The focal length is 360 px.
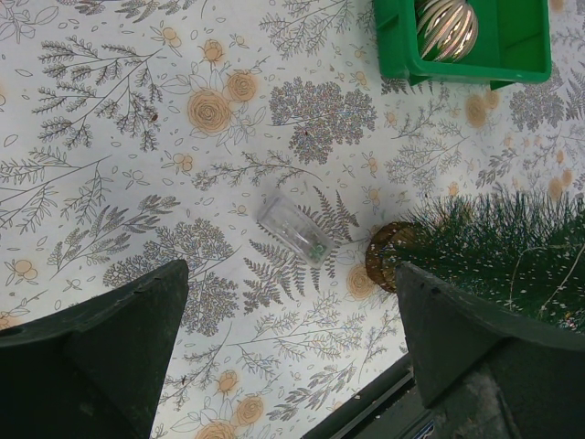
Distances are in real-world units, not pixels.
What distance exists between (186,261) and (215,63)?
180mm

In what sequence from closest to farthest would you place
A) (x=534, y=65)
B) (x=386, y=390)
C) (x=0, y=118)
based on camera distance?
1. (x=0, y=118)
2. (x=386, y=390)
3. (x=534, y=65)

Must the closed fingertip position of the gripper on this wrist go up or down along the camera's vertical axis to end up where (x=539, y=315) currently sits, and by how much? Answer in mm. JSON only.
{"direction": "down", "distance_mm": 42}

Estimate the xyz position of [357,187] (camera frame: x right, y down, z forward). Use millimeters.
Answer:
(71, -39, 395)

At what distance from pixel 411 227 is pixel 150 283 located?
1.013ft

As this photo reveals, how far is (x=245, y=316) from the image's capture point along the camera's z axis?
33.8cm

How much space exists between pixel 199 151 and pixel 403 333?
0.312 meters

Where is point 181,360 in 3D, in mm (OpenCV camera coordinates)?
(-99, 121, 312)

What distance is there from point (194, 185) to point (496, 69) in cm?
35.9

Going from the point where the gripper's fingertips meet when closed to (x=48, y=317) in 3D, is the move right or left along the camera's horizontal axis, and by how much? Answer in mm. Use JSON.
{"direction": "left", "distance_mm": 58}

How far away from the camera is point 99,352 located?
8.2 centimetres

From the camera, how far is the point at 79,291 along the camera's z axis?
0.277m

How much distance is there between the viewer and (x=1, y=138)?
0.254 m

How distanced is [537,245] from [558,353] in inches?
8.80

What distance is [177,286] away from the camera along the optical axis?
13.6 centimetres

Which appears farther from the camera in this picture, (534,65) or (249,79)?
(534,65)

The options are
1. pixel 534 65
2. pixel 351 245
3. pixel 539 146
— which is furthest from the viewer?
pixel 539 146

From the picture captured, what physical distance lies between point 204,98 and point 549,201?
1.822 ft

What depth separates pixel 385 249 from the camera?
0.353 m

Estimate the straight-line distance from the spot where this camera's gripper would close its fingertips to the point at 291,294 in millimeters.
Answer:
217

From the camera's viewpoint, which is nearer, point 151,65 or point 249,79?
point 151,65

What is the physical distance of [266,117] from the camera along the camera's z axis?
1.134 feet

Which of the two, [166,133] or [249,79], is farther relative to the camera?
[249,79]

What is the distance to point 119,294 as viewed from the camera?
10.2cm

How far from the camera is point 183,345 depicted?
31.2 centimetres

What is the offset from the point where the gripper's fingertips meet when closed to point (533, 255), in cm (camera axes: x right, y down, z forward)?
(16.5, 0.3, 9.1)

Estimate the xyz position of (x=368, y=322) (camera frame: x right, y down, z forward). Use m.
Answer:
(0.085, 0.113, 0.403)
